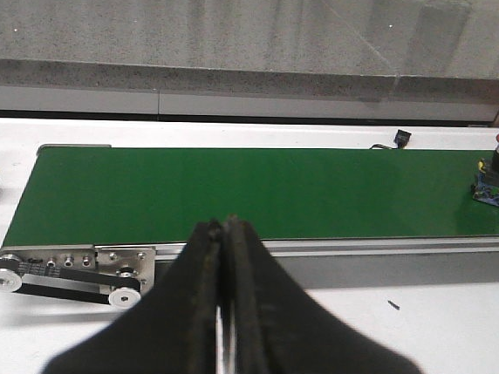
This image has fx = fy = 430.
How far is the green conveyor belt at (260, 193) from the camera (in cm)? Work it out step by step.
Actual span ≈ 46.7 cm
Opposite edges: (23, 196), (470, 191)
Span in pixels = √((470 - 23)² + (196 - 191)²) = 447 px
Distance from the camera = focal length · actual span / span in pixels = 430 · 46.7 / 447 = 44.9 cm
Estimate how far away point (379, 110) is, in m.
0.720
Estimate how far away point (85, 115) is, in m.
0.667
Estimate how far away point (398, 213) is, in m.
0.437
